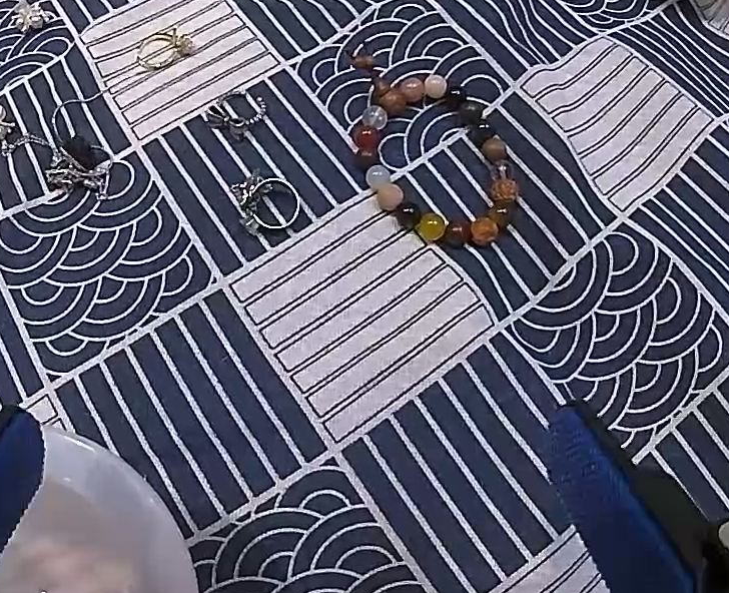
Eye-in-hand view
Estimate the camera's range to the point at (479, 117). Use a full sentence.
From the lens, the point at (479, 117) is about 0.248 meters away.
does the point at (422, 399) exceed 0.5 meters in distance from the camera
no
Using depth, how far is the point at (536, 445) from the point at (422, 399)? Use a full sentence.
Between the point at (536, 445) and the point at (422, 399), the distance is 0.044 meters.
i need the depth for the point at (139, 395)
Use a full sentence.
Measured from the camera, the point at (139, 395) is 0.204 meters away.
